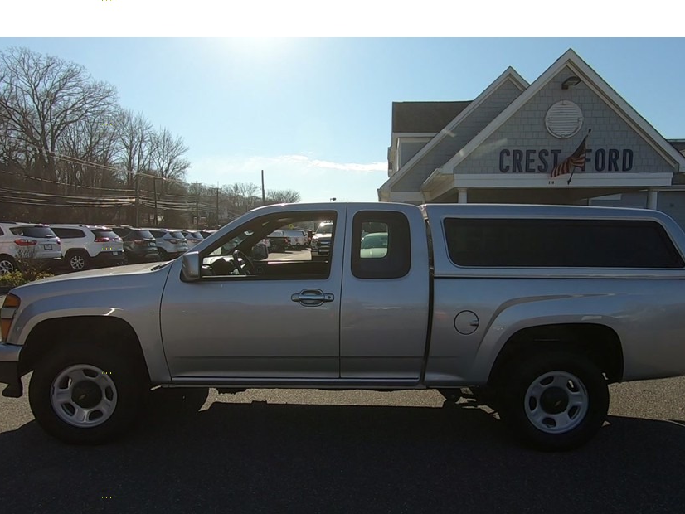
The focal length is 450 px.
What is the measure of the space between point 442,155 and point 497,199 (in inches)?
141

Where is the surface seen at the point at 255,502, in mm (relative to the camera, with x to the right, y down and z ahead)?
(-545, 1540, 2792)

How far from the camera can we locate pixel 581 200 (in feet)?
56.9

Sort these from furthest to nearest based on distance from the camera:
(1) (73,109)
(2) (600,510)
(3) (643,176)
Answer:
1. (1) (73,109)
2. (3) (643,176)
3. (2) (600,510)

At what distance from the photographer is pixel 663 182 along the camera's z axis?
13105mm

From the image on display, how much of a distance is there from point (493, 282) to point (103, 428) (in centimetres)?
321

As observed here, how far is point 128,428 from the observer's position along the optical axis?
3.57 metres

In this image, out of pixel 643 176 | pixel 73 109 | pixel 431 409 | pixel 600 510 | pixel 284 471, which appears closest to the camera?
pixel 600 510

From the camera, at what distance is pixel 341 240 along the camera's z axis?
140 inches

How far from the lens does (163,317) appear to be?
344 cm

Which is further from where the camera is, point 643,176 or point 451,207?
point 643,176

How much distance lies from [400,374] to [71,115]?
207 ft

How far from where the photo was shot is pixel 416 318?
11.0ft

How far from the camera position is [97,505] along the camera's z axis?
2785 millimetres

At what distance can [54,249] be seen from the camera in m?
15.7

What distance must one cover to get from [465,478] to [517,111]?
12.7 metres

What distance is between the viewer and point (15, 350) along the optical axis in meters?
3.53

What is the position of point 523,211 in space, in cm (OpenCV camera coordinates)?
(146, -36, 361)

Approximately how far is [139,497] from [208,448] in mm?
711

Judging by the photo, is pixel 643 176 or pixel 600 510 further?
pixel 643 176

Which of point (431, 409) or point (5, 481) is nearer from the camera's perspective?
point (5, 481)

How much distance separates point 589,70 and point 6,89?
54.5 meters

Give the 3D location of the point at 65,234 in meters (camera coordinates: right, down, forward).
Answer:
(-10.20, -0.82, 17.22)
